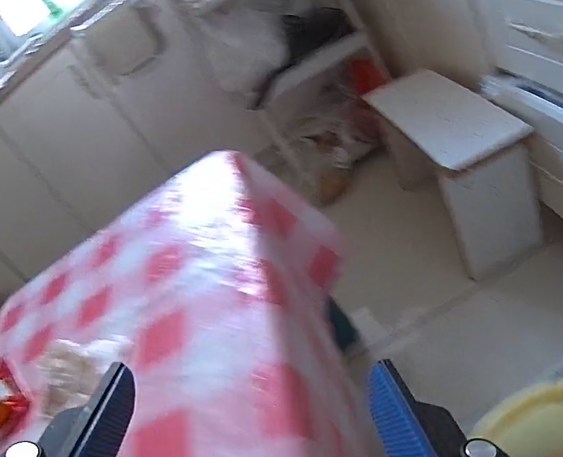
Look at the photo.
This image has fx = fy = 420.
### Let me know how far beyond the spot at <118, 252> the spot at <404, 247> sits along the viewing direction.
351 mm

### What's the extra depth of the spot at <7, 270> beyond the spot at <39, 432>?
1039 mm

### Give me the depth of the spot at <51, 159>.
1211 mm

### Along the viewing direction, how far away is the spot at <477, 3>?
555 mm

### Tell me the distance between the spot at <7, 270> and the spot at <223, 299>.
1441 mm

